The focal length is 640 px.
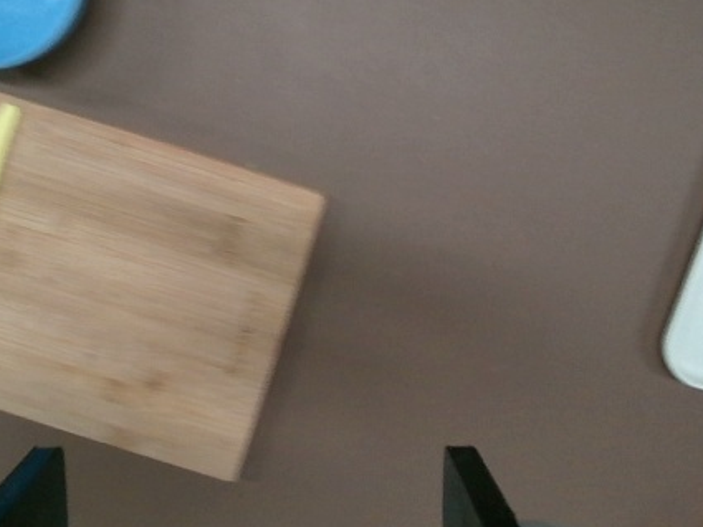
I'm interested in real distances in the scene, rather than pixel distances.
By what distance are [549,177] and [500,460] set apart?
225 mm

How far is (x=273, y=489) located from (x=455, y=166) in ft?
0.963

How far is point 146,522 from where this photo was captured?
52.7 cm

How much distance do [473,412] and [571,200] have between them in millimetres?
178

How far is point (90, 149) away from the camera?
443 millimetres

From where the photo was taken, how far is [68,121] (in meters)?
0.439

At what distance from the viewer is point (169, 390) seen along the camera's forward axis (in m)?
0.487

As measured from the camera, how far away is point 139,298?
0.470 m

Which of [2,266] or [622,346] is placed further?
[622,346]

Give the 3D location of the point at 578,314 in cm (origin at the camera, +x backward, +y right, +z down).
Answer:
(-50.3, 17.0, 3.8)

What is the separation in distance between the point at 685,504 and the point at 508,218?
0.274 metres

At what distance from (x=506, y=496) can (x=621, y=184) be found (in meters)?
0.259

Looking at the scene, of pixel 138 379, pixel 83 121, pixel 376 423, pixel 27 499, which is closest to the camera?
pixel 27 499

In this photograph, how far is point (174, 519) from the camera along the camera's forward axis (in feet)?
1.730

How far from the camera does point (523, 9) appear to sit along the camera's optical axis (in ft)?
1.480

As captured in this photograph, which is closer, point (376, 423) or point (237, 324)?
point (237, 324)

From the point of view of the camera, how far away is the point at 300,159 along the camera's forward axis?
1.532ft

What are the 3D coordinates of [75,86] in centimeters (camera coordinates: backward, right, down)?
(-44.7, -20.3, -13.0)

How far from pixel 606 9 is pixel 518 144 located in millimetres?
111

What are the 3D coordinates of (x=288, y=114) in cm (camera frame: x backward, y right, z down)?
(-45.9, -4.6, -10.9)

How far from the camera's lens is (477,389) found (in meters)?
0.513

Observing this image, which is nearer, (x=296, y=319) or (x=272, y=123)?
(x=272, y=123)

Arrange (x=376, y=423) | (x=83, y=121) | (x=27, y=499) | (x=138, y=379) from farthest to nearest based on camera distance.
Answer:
(x=376, y=423)
(x=138, y=379)
(x=83, y=121)
(x=27, y=499)
